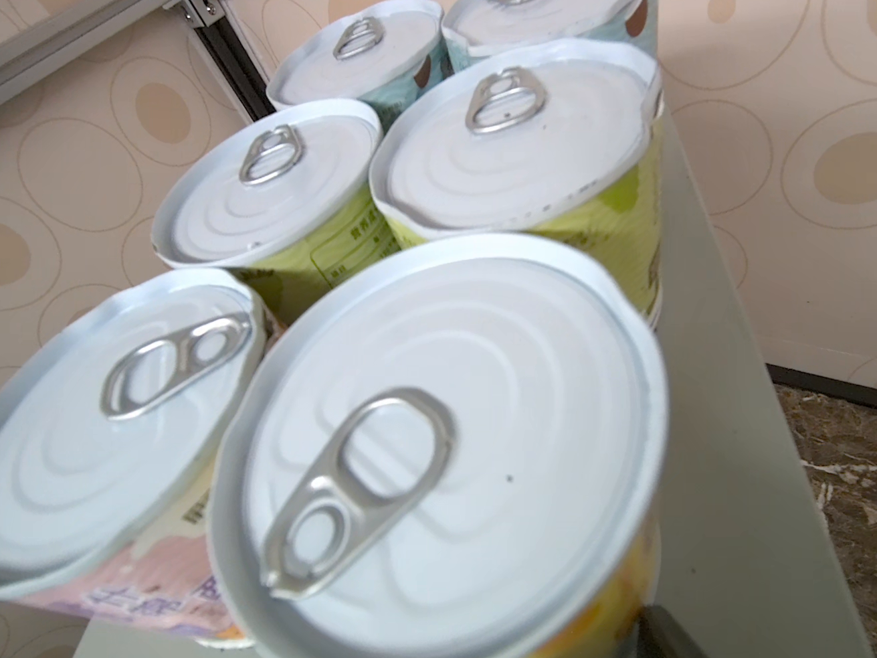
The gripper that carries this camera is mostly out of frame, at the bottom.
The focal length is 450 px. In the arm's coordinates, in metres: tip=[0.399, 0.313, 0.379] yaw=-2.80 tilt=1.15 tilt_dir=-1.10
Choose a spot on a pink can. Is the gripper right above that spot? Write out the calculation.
Pink can: at (65, 525)
Going straight down, the gripper lands at: (486, 634)
Offset right in the image ~ -0.068 m
Offset up in the image ~ 0.014 m
Image right, in the arm's axes = (cos(yaw), sin(yaw)) = (cos(-2.80), sin(-2.80)) = (-0.942, -0.335)
Image up, in the arm's axes = (-sin(yaw), cos(yaw)) = (0.335, -0.942)
Move = offset right * image right + offset up * image up = -0.068 * (-0.942, -0.335) + 0.014 * (0.335, -0.942) = (0.069, 0.010) m
Target = tip + move = (0.399, 0.313) + (0.069, 0.010) = (0.468, 0.323) m
Length of the move = sqrt(0.069**2 + 0.010**2) = 0.070 m
Lined up (within 0.02 m)? 0.070 >= 0.02, so no
